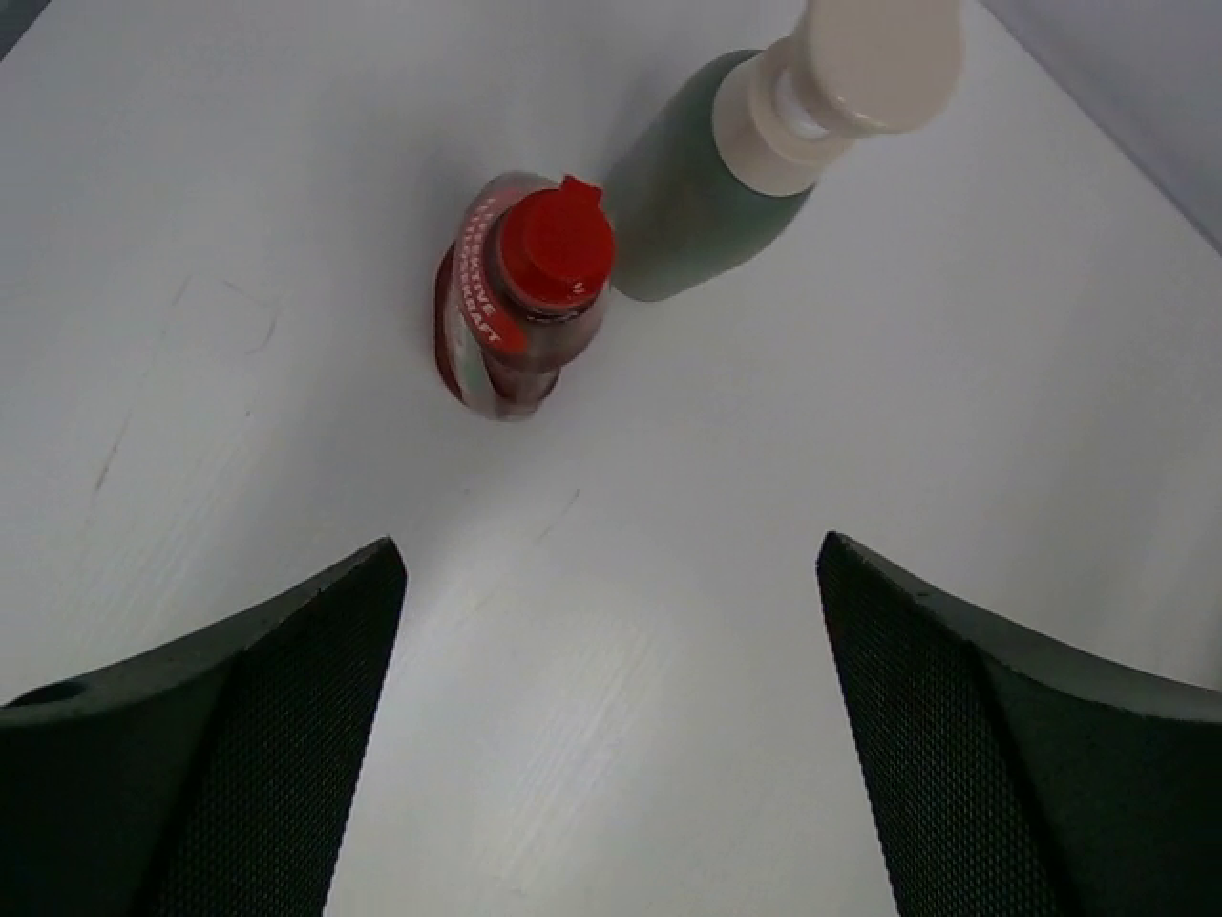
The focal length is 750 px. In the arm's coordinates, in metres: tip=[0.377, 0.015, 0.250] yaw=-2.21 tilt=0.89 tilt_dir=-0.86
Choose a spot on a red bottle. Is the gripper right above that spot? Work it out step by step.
Red bottle: pixel (524, 272)
Spot straight below the gripper: (492, 489)
Error right in the image ~ -0.011 m, ignoring height (the point only appears right of the landing spot because of the viewpoint)
Error up in the image ~ 0.065 m
Image right, in the arm's axes = (cos(yaw), sin(yaw)) = (cos(-2.21), sin(-2.21)) = (-0.597, -0.803)
Image up, in the arm's axes = (-sin(yaw), cos(yaw)) = (0.803, -0.597)
Move = error right * image right + error up * image up = -0.011 * (-0.597, -0.803) + 0.065 * (0.803, -0.597) = (0.059, -0.030) m
Goal = tip + move = (0.377, 0.015) + (0.059, -0.030) = (0.436, -0.015) m
Distance to move = sqrt(0.059**2 + (-0.030)**2) = 0.066 m
Lined up (within 0.02 m)? 0.066 >= 0.02, so no
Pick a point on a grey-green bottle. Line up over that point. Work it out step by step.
Grey-green bottle: pixel (728, 163)
Spot straight below the gripper: (492, 489)
Error right in the image ~ 0.067 m
Error up in the image ~ 0.118 m
Image right, in the arm's axes = (cos(yaw), sin(yaw)) = (cos(-2.21), sin(-2.21)) = (-0.597, -0.803)
Image up, in the arm's axes = (-sin(yaw), cos(yaw)) = (0.803, -0.597)
Move = error right * image right + error up * image up = 0.067 * (-0.597, -0.803) + 0.118 * (0.803, -0.597) = (0.055, -0.124) m
Goal = tip + move = (0.377, 0.015) + (0.055, -0.124) = (0.432, -0.109) m
Distance to move = sqrt(0.055**2 + (-0.124)**2) = 0.136 m
Lined up before moving (within 0.02 m)? 0.136 >= 0.02, so no
